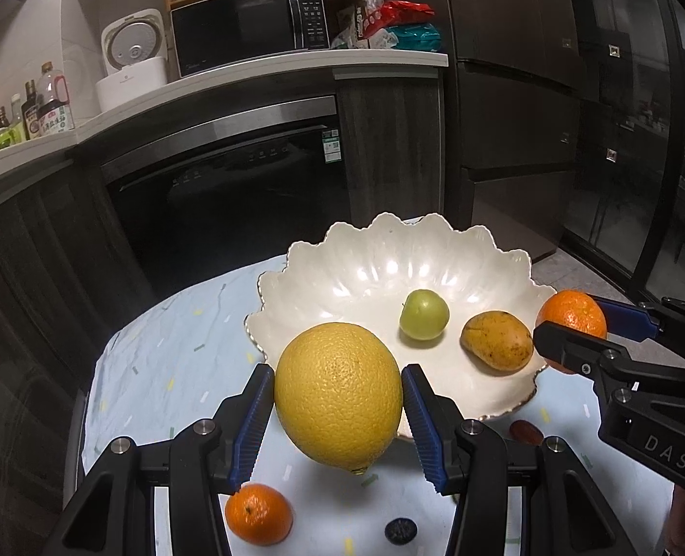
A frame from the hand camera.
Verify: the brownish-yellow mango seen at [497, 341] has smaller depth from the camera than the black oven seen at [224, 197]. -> yes
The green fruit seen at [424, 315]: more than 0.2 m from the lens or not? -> yes
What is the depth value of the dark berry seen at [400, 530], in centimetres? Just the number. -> 14.2
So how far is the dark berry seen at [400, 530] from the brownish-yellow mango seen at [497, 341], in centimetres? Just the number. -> 16.6
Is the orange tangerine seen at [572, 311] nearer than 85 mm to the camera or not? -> no
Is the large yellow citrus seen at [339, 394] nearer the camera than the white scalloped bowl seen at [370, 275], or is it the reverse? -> large yellow citrus
